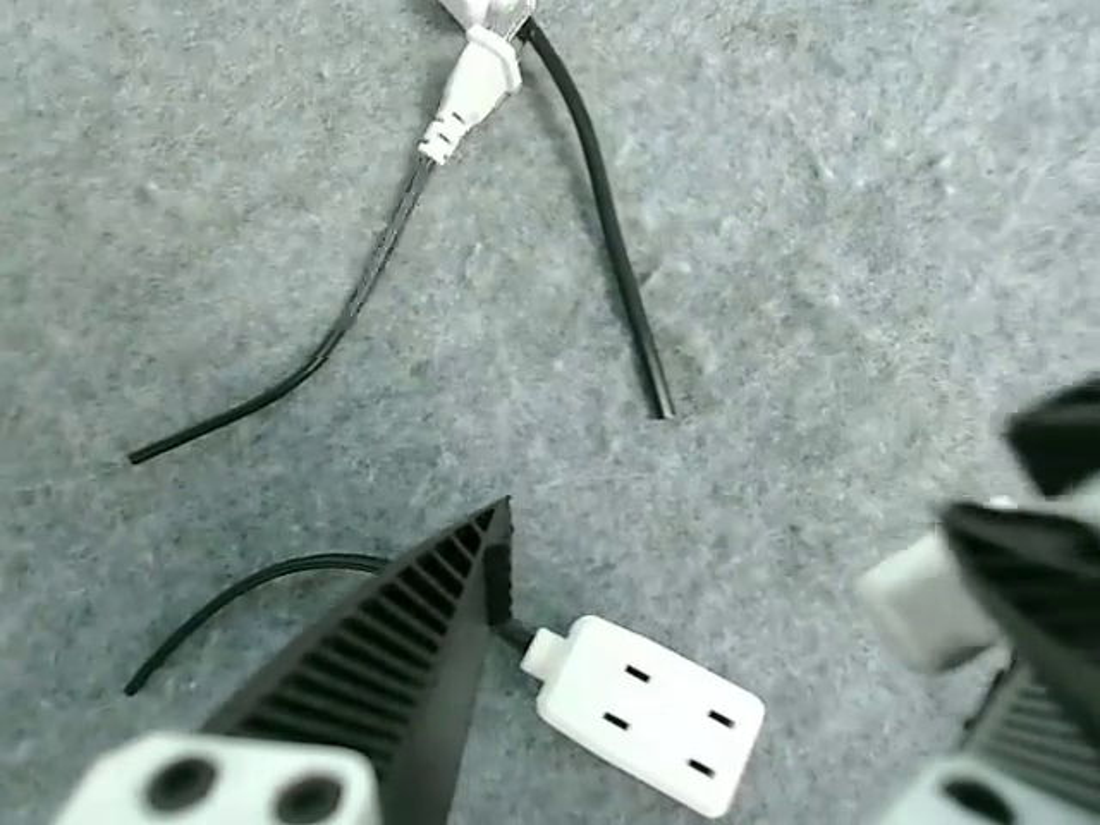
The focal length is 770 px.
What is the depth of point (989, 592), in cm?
6.7
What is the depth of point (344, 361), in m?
0.222
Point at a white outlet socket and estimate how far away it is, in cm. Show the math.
Location: (648, 712)
Opposite edges: (529, 648), (745, 764)
Size in pixels = √((745 - 529)² + (764 - 648)²) = 245 px
True size ≈ 5.6 cm
Distance from the camera = focal length · true size / size in pixels = 770 · 5.6 / 245 = 17.6 cm
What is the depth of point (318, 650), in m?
0.092
